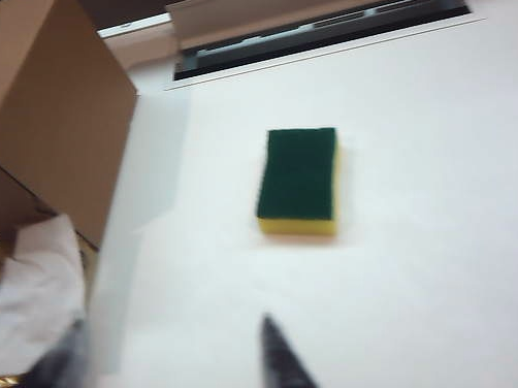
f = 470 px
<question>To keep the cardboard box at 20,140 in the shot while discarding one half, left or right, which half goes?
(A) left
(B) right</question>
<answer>B</answer>
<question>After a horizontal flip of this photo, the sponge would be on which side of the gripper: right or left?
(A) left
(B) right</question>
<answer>A</answer>
